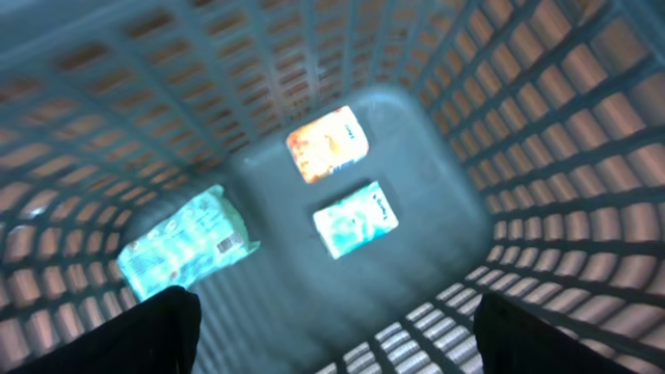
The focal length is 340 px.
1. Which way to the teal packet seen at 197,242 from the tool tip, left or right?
Left
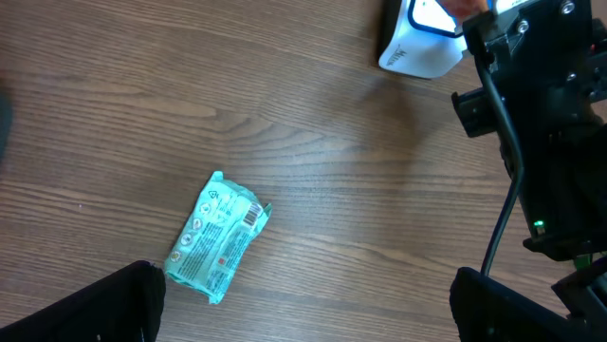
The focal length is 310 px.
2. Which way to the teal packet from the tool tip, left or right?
Left
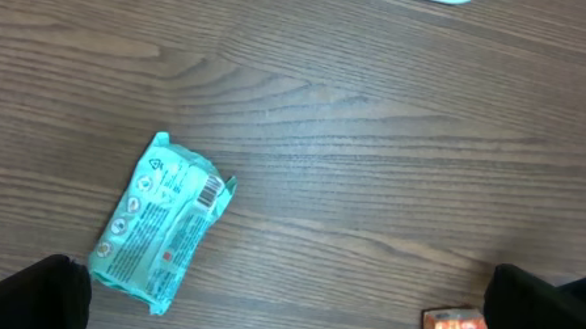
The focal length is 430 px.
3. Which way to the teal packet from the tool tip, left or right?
Left
